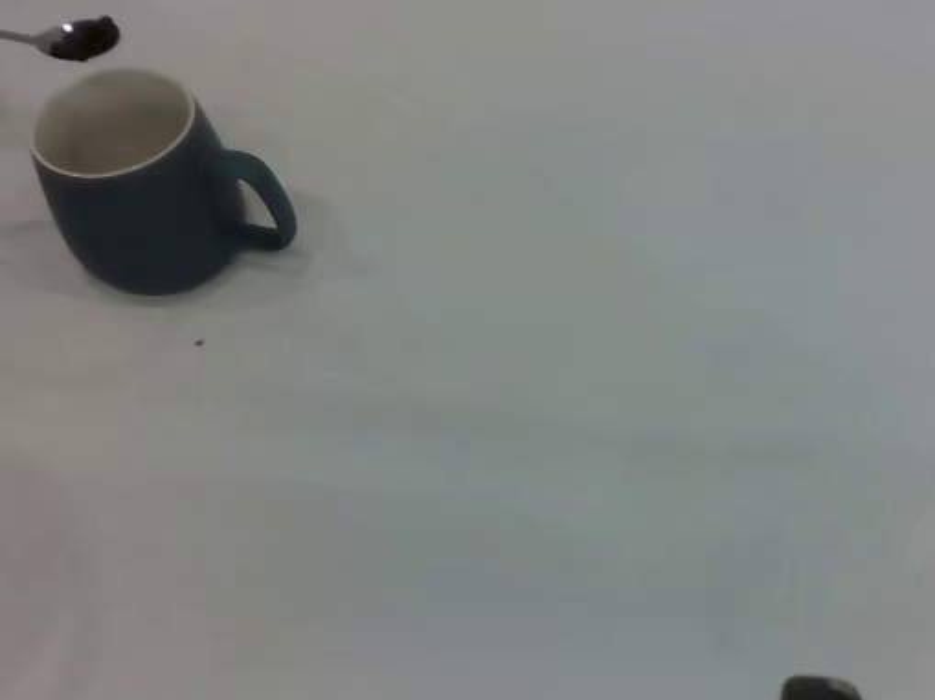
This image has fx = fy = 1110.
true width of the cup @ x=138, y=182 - 9.0 centimetres
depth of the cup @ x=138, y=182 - 54.0 centimetres
